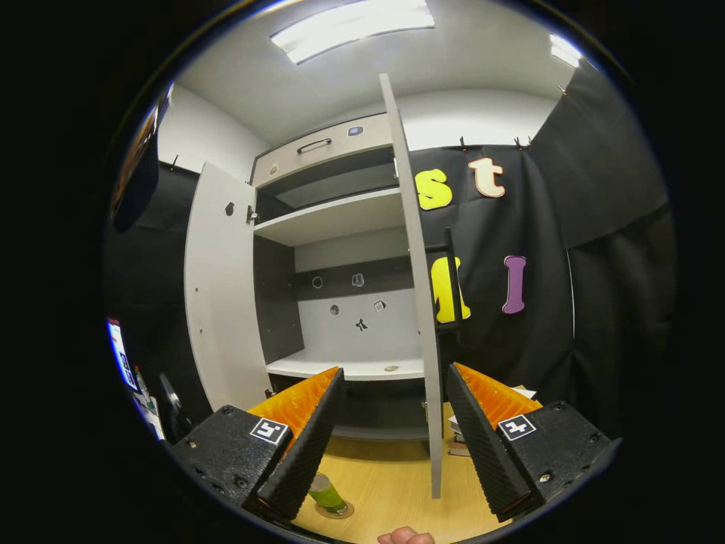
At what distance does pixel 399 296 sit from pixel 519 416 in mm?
686

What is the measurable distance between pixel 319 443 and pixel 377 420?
1.879 feet

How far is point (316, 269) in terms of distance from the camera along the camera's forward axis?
0.85 metres

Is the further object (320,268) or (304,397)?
(320,268)

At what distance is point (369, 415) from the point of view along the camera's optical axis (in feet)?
1.78

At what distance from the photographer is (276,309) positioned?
0.72m

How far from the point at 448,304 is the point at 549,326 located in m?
0.53

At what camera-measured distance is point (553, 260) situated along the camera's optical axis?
2.498 feet

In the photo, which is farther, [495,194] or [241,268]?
[495,194]

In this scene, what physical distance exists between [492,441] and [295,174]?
29.39 inches

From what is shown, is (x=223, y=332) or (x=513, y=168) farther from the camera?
(x=513, y=168)

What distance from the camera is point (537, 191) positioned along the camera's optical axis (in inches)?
31.34

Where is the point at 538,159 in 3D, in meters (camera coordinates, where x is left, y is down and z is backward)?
(-0.905, -0.743, -0.768)

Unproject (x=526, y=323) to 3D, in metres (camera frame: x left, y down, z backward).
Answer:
(-0.716, 0.242, -0.785)

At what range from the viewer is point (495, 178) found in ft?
2.84

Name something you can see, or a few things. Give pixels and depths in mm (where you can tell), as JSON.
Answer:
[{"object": "cabinet", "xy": [343, 287], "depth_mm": 811}, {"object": "coaster", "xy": [339, 512]}]

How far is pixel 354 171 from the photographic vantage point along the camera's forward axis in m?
0.65

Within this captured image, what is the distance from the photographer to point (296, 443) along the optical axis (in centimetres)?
6.2
